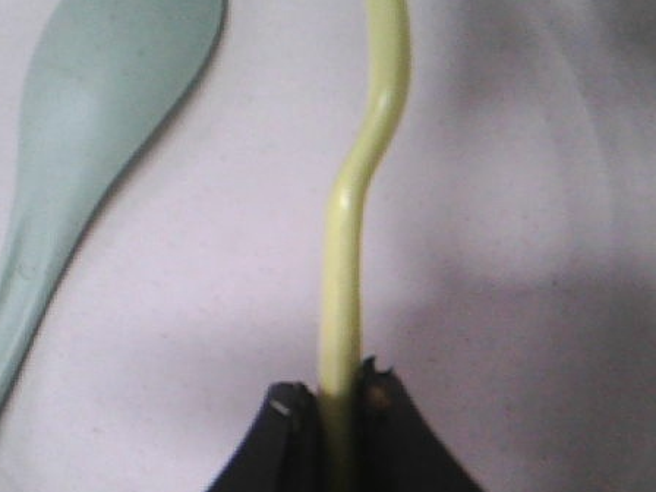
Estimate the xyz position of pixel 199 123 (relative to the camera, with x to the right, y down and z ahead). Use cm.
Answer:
(-2.9, -2.8, 16.4)

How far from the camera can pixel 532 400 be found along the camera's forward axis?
0.152 meters

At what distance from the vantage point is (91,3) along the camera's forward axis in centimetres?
15.5

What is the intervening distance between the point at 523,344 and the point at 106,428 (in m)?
0.097

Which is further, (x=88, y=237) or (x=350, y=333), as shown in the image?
(x=88, y=237)

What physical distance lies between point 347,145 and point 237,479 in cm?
9.0

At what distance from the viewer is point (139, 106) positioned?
0.498ft

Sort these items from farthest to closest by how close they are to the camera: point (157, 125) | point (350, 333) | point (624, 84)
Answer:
1. point (157, 125)
2. point (624, 84)
3. point (350, 333)

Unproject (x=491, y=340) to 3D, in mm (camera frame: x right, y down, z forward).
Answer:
(35, 20, 154)

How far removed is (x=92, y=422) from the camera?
17.0cm

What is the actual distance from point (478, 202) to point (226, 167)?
5.6cm

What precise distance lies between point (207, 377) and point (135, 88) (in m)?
0.066

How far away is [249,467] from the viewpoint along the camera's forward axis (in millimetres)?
86

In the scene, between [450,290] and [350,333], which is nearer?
[350,333]

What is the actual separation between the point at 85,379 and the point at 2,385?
0.019 metres

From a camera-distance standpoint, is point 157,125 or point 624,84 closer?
point 624,84

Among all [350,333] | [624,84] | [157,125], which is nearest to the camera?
[350,333]

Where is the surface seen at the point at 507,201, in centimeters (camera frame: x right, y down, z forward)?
(3.8, -0.9, 15.2)

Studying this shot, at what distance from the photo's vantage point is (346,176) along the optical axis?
0.128 meters

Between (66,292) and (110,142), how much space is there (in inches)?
1.53

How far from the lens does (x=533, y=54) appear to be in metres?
0.150

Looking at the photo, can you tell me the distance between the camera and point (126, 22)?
151 mm

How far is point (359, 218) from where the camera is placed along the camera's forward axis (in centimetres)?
12.9
